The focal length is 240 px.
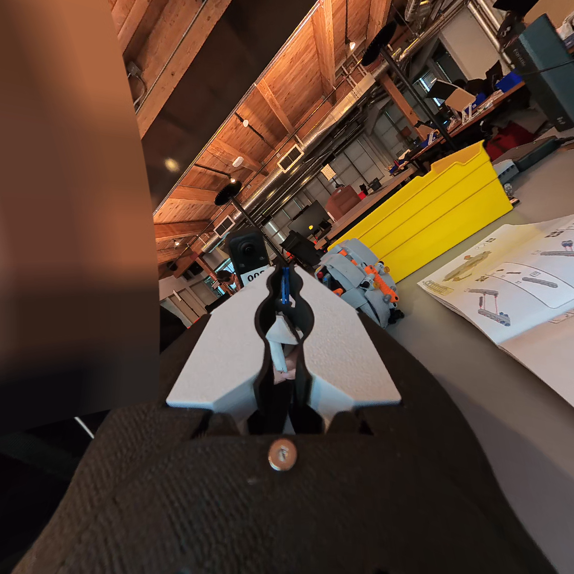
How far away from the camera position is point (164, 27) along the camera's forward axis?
2.38 metres

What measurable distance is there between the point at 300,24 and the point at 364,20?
3542 millimetres

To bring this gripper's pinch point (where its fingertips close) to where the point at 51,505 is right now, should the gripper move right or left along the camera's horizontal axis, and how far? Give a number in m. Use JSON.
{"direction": "left", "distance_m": 0.177}

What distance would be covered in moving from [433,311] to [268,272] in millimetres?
229

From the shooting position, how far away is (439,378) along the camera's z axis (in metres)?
0.19

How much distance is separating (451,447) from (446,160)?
52.5 centimetres

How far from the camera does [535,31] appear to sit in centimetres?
38.7

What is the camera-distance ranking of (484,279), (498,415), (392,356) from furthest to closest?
(484,279) → (498,415) → (392,356)

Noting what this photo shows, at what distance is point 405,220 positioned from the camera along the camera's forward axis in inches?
14.12

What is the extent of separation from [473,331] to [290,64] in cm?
577.1

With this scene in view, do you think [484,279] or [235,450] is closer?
[235,450]

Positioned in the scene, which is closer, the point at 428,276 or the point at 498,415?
the point at 498,415

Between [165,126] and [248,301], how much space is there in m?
3.60

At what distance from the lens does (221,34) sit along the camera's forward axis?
2.45 m

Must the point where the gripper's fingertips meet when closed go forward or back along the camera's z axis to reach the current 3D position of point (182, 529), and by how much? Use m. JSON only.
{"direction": "back", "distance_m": 0.112}

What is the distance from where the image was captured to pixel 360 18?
15.155ft

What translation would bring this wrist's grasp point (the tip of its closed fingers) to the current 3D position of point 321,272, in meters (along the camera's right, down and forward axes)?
(0.044, -0.004, 0.140)

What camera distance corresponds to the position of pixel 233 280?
187.43 inches

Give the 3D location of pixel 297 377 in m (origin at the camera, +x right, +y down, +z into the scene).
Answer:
(0.003, 0.029, 0.077)

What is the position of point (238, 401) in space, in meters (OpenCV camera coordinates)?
(-0.014, 0.032, 0.067)

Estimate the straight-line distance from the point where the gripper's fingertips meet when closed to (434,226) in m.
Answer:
0.31

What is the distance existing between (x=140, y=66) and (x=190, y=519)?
375.8cm

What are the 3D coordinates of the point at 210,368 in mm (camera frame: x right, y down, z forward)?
(-23, 25, 73)

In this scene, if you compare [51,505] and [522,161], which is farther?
[522,161]

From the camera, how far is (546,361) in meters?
0.14

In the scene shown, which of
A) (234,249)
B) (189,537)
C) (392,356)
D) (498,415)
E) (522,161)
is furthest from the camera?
(522,161)

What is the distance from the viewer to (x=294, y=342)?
0.16 m
